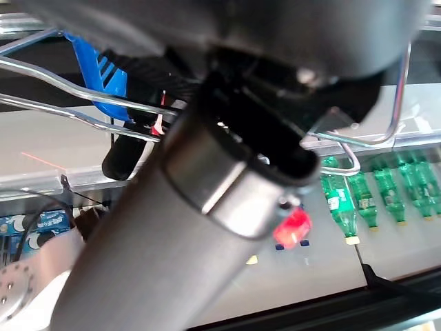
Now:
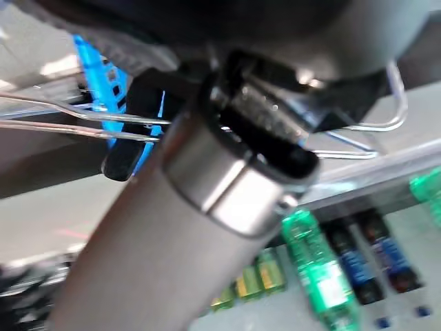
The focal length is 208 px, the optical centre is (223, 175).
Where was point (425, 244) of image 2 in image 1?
[319, 208]
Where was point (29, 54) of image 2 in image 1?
out of view
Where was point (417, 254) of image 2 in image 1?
[312, 213]
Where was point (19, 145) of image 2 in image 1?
[0, 75]
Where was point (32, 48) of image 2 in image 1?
out of view
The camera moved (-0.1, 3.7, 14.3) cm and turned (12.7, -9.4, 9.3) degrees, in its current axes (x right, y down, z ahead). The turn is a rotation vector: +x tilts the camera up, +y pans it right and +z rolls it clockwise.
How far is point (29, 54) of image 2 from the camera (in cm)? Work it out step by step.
Match in image 1: out of view, so can't triangulate
Estimated depth ~ 46.6 cm
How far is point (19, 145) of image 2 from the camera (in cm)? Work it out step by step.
Match in image 1: (0, 75)
Lens distortion: too large to triangulate
Estimated depth ~ 54.1 cm
